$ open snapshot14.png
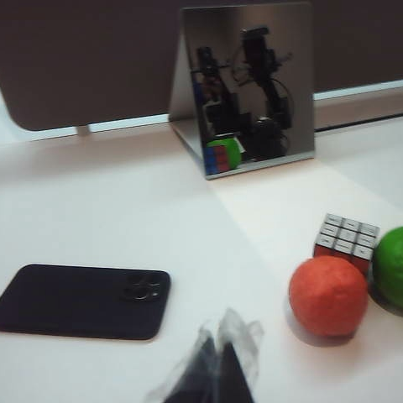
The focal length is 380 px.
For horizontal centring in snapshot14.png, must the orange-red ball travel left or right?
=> left
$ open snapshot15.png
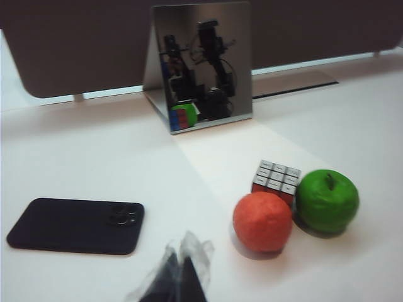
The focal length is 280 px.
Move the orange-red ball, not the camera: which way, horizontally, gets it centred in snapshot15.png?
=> left
